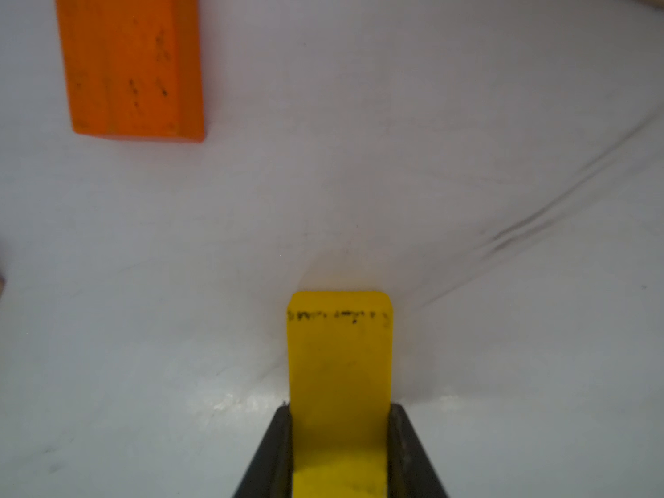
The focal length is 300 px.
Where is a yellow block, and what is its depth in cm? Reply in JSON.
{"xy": [339, 325], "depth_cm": 7.9}
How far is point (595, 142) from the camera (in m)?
0.082
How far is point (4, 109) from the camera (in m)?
0.084
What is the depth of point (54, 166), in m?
0.087
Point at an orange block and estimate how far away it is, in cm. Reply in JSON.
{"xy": [128, 41], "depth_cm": 6.9}
